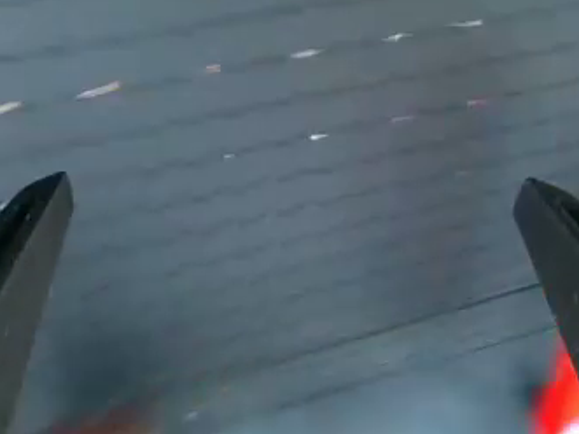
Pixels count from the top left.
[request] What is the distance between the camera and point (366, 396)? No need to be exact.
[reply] 45 cm, roughly.
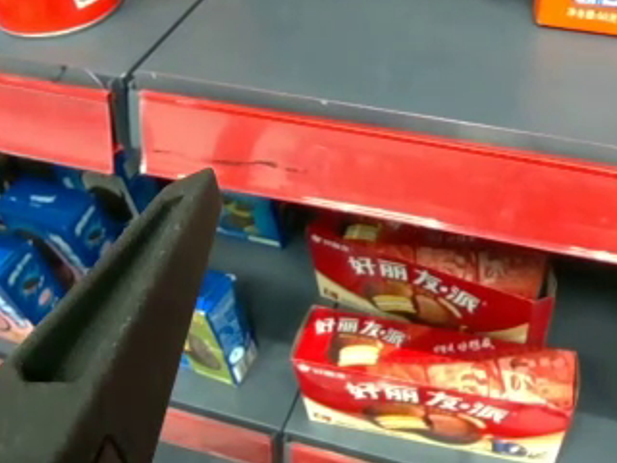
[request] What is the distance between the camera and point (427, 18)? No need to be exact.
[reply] 33 cm, roughly.
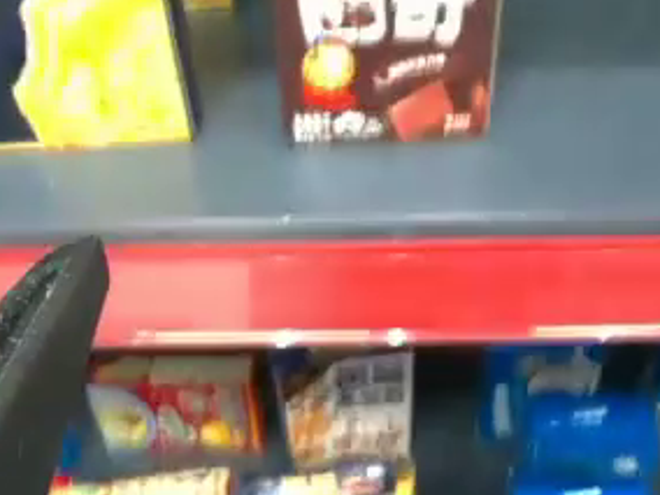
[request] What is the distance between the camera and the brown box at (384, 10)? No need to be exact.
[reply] 29 cm, roughly.
